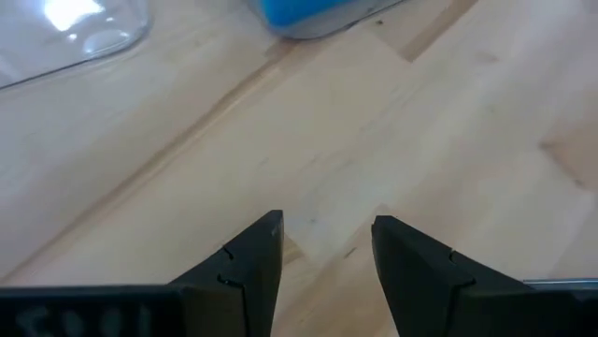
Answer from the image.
**Distance from the point at (224, 249) to the point at (562, 115) in mm?**
A straight line from the point at (562, 115) to the point at (224, 249) would be 226 millimeters long.

**What's the distance to the point at (237, 160) from the camera position in mm?**
The depth of the point at (237, 160) is 164 millimeters.

**Check whether the distance from the camera to the point at (145, 130) is below 210 millimeters.**
yes

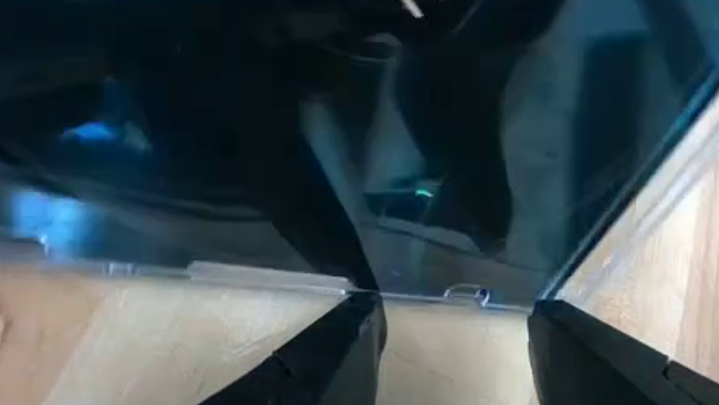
**Distance from the point at (690, 378) to the point at (687, 389) in mm?**
A straight line from the point at (687, 389) to the point at (690, 378) would be 4 millimeters long.

**What's the distance to the point at (248, 391) from the camera position in mm?**
The depth of the point at (248, 391) is 65 millimeters.

**Check whether the distance from the camera to the point at (690, 378) is below 130 millimeters.**
yes

